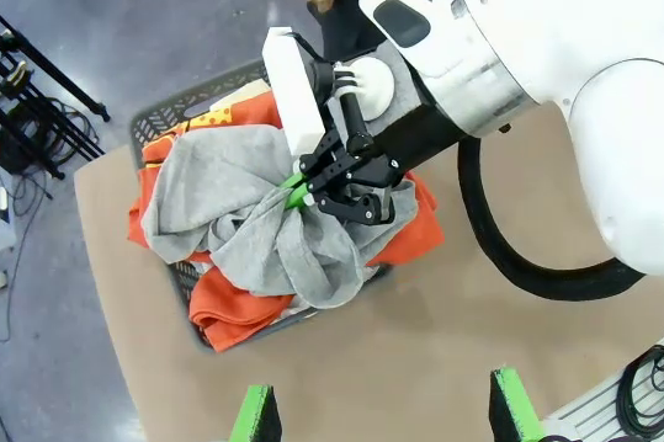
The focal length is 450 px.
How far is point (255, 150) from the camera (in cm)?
39.6
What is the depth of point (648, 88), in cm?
18.8
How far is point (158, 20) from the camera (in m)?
1.62
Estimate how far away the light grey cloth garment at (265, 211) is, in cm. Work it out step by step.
Real span ≈ 21.5 cm
Endpoints: (161, 172), (376, 253)
Span in the image = √((376 - 161)² + (253 - 172)²) = 230 px
Distance = focal length × real span / span in the image = 450 × 21.5 / 230 = 42.1 cm
